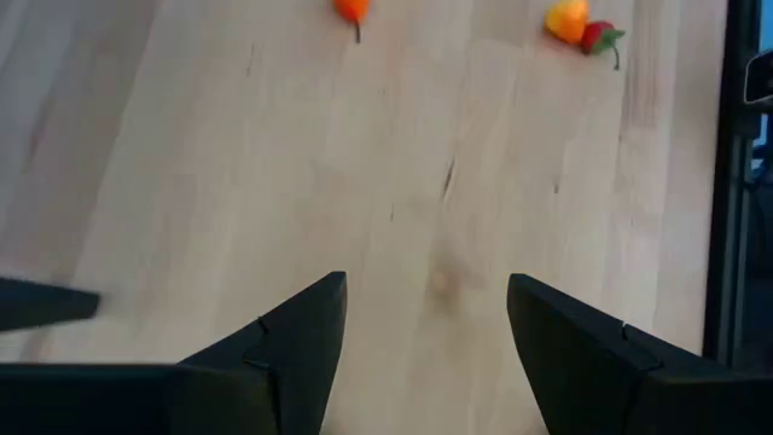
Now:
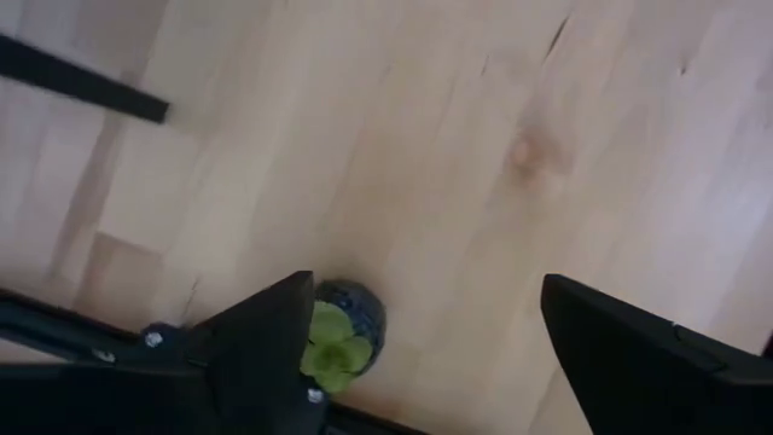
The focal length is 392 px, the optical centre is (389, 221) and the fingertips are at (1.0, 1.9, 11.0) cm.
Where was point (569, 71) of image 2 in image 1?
[465, 205]
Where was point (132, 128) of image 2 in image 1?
[59, 336]
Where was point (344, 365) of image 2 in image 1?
out of view
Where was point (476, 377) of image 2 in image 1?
out of view
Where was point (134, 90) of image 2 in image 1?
[64, 290]
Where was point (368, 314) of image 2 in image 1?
out of view
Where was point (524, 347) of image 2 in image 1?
out of view
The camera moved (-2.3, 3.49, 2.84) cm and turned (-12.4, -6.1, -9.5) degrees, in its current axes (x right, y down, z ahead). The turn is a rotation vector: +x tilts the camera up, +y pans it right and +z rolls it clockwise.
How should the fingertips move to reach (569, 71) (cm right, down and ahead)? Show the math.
Same point in image 1: (465, 205)
Lens distortion: small
Corrected for the turn = (465, 205) rotated by (12.4, 6.1, 9.5) degrees = (521, 134)
Disparity in y = 134 − 71 = 63 px
Pixels from centre = 134 − 221 = -87 px
Depth = (focal length × move down − pixels from centre × move ahead) / disparity = (392 × 3.49 − (-87) × 2.84) / 63 = (1368.08 − (-247.08)) / 63 = 1615.16 / 63 = 25.6 cm
Right of the camera = (x − centre x) × depth / focal length = (569 − 389) × 25.6 / 392 = 11.8 cm
Down from the camera = (y − centre y) × depth / focal length = (71 − 221) × 25.6 / 392 = -9.8 cm
From the fingertips = (right, down, depth) − fingertips = (11.8, -9.8, 25.6) − (1.0, 1.9, 11.0) = (10.8, -11.7, 14.6) cm
Between the fingers? no
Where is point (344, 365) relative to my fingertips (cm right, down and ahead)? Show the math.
Same point in image 1: out of view, so can't triangulate
Depth ≈ 21.1 cm
Right of the camera = (x − centre x) × depth / focal length = (344 − 389) × 21.1 / 392 = -2.4 cm
Down from the camera = (y − centre y) × depth / focal length = (365 − 221) × 21.1 / 392 = 7.8 cm
From the fingertips = (right, down, depth) − fingertips = (-2.4, 7.8, 21.1) − (1.0, 1.9, 11.0) = (-3.4, 5.9, 10.1) cm
Between the fingers? no
